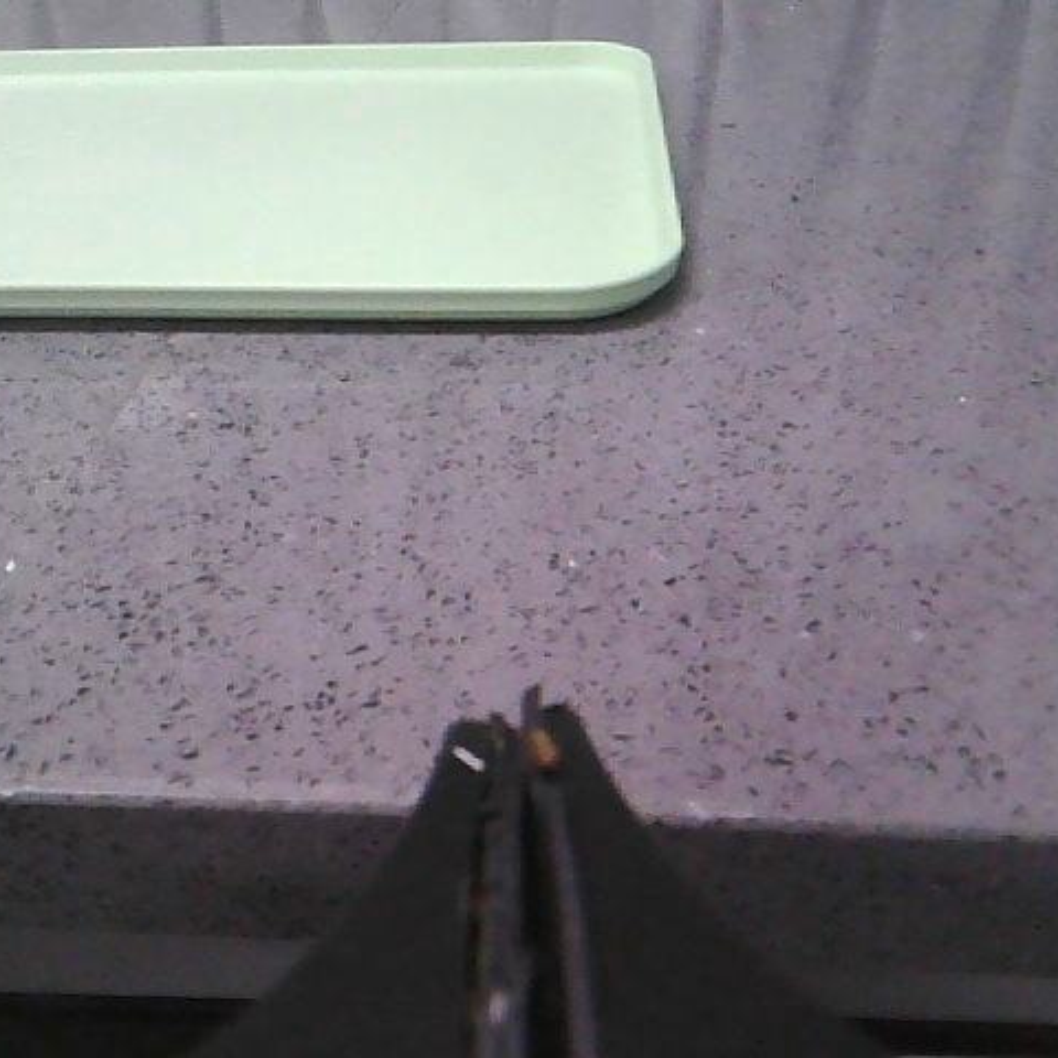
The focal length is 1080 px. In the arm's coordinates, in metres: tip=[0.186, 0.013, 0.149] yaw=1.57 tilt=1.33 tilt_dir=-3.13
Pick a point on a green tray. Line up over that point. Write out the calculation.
Green tray: at (241, 186)
Spot straight below the gripper: (542, 1035)
Gap right in the picture ≈ -0.098 m
Gap up in the picture ≈ 0.310 m
Picture right, in the arm's axes = (cos(yaw), sin(yaw)) = (cos(1.57), sin(1.57)) = (0.001, 1.000)
Picture up, in the arm's axes = (-sin(yaw), cos(yaw)) = (-1.000, 0.001)
Move = gap right × picture right + gap up × picture up = -0.098 × (0.001, 1.000) + 0.310 × (-1.000, 0.001) = (-0.310, -0.098) m
New position = tip + move = (0.186, 0.013) + (-0.310, -0.098) = (-0.124, -0.085) m
Length of the move = √((-0.310)² + (-0.098)²) = 0.325 m
Lined up before the move (within 0.02 m)? 0.325 ≥ 0.02, so no
